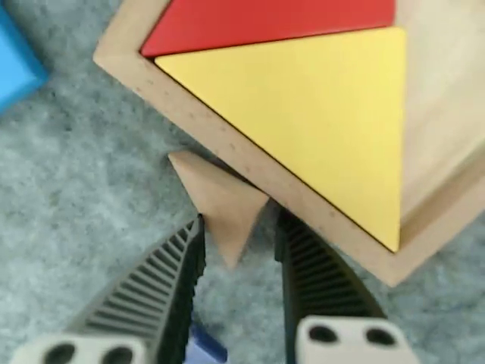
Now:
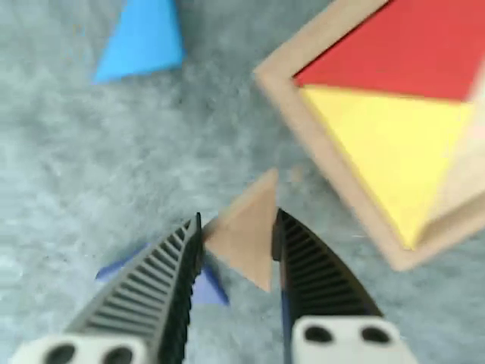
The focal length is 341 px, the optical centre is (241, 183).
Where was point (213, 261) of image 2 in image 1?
hidden
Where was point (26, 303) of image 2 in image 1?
out of view
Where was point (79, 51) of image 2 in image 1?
out of view
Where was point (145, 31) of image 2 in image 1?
out of view
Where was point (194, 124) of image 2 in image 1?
[93, 147]
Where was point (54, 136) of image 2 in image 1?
out of view
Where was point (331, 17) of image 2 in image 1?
out of view
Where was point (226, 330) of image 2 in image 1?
out of view
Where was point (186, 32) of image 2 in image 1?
[41, 45]
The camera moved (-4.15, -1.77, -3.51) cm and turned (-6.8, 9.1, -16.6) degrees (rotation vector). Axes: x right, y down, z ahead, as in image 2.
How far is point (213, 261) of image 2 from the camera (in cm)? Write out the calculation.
In image 1: hidden, so can't triangulate
Estimated depth ≈ 17.4 cm
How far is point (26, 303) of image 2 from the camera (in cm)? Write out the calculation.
In image 1: out of view, so can't triangulate
Estimated depth ≈ 18.5 cm
